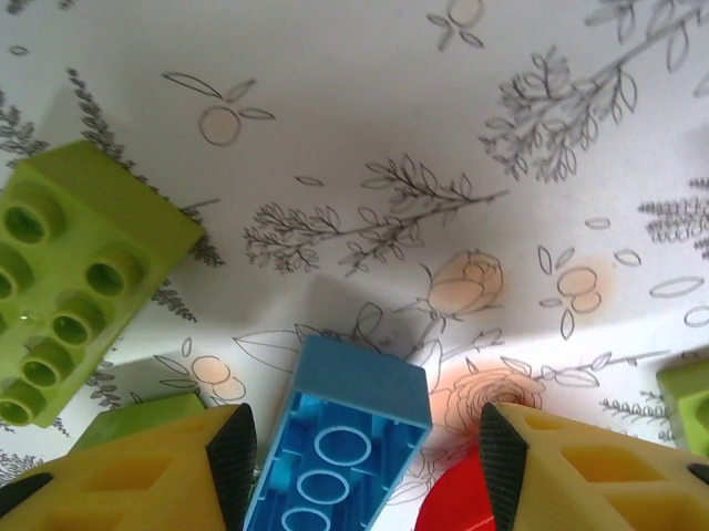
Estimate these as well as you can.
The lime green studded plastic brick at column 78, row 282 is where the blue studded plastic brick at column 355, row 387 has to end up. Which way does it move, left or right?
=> left
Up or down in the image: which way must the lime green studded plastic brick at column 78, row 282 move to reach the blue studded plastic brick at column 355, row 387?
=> down
